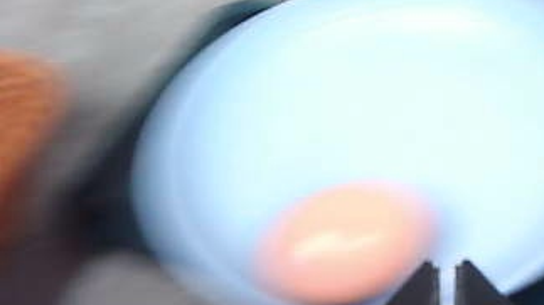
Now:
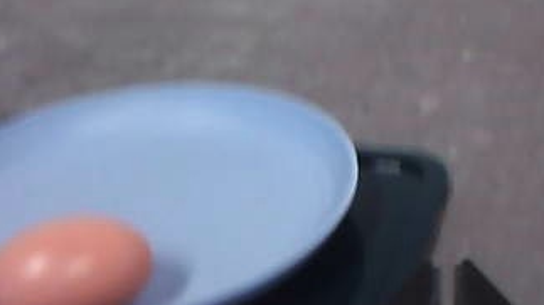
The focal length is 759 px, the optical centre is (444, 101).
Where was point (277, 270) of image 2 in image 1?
out of view
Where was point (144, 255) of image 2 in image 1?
[426, 222]
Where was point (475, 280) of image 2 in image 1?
on the gripper
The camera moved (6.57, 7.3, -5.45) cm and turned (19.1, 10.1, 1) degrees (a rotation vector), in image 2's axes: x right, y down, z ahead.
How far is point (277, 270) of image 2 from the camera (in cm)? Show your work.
Same point in image 1: out of view, so can't triangulate
Estimated depth ≈ 29.5 cm
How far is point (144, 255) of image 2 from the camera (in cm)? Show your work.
Same point in image 1: (426, 222)
Lens distortion: small
Without the rotation = (426, 222) rotated by (-19.1, -10.1, -1) degrees = (283, 516)
Disparity in y = 516 - 255 = 261 px
Pixels from centre = 516 - 101 = 415 px
Depth = (focal length * move down - pixels from centre * move ahead) / disparity = (759 * 7.3 - 415 * (-5.45)) / 261 = (5540.7 - (-2261.75)) / 261 = 7802.45 / 261 = 29.9 cm
